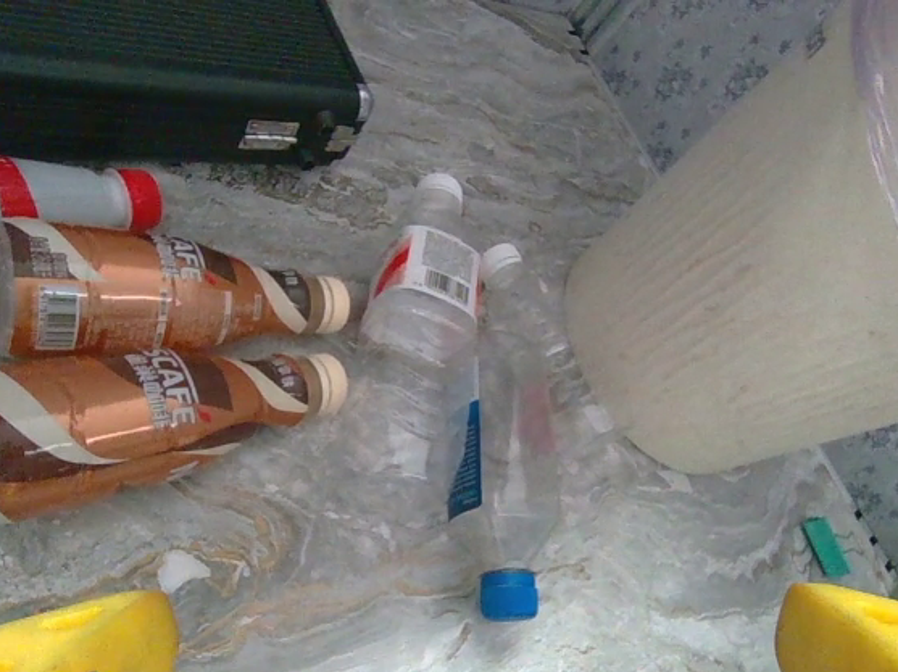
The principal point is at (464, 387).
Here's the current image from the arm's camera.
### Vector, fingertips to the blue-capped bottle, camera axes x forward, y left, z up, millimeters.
(247, -21, -25)

